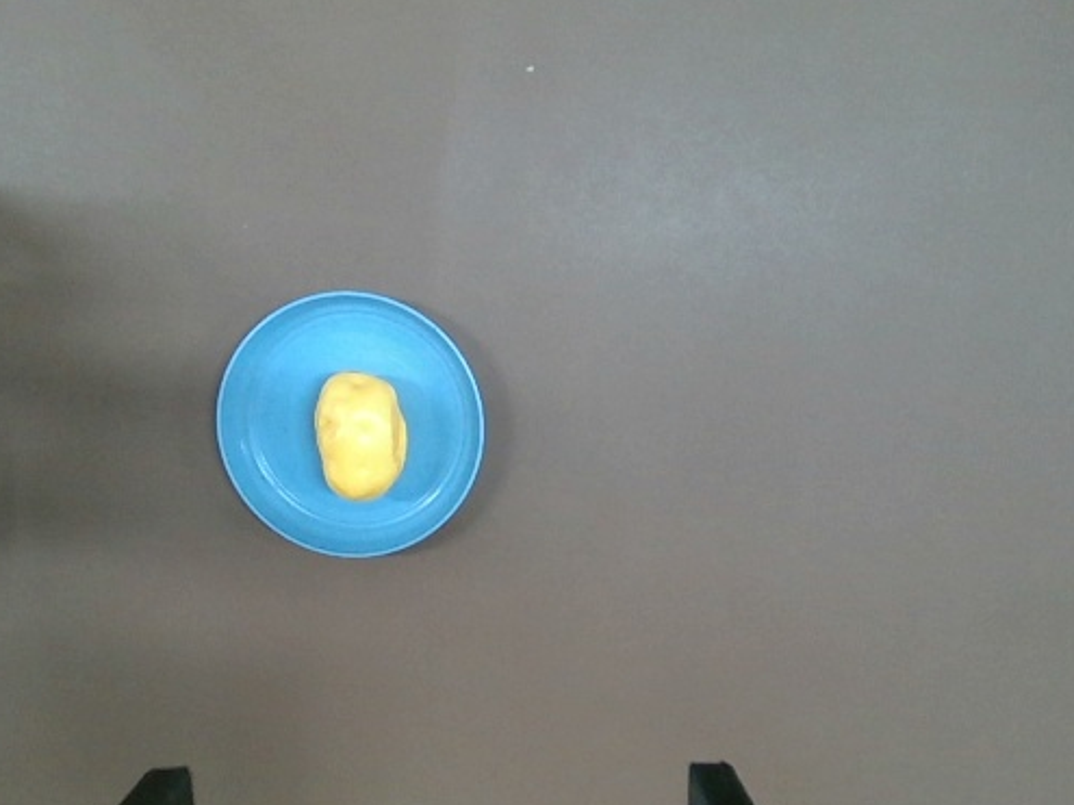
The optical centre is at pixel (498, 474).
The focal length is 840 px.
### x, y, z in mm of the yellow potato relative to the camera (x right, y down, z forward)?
(-96, -33, 584)

